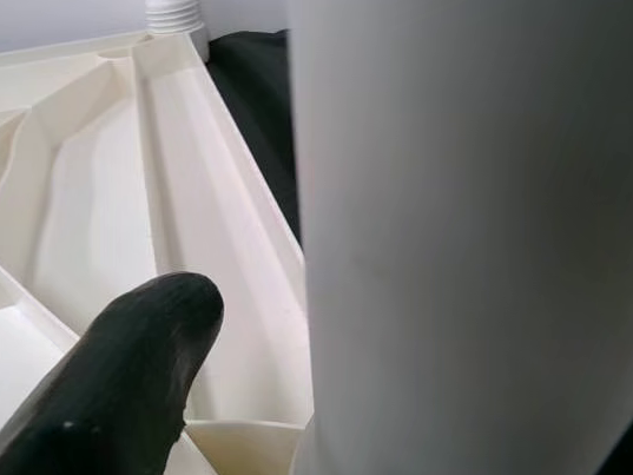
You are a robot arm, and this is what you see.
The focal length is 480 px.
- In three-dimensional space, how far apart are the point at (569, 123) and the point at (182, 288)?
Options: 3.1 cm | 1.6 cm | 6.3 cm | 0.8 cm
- 6.3 cm
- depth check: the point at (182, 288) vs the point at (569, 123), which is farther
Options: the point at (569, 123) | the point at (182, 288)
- the point at (182, 288)
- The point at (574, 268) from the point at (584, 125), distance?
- 1.8 cm
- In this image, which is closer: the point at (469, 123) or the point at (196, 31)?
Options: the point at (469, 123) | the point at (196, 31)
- the point at (469, 123)
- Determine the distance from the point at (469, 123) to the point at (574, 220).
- 2.0 cm
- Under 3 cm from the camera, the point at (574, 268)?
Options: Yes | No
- No
